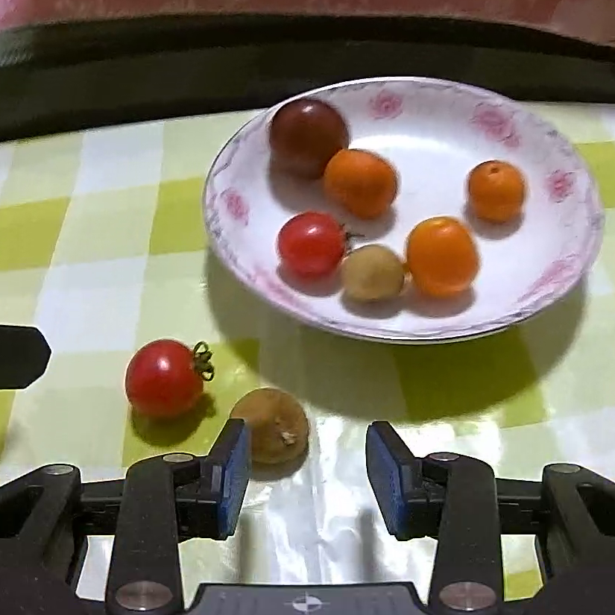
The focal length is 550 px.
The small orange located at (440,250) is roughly 2.9 cm across.
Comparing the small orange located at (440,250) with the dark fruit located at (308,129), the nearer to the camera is the small orange.
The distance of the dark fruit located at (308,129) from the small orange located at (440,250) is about 9.4 cm.
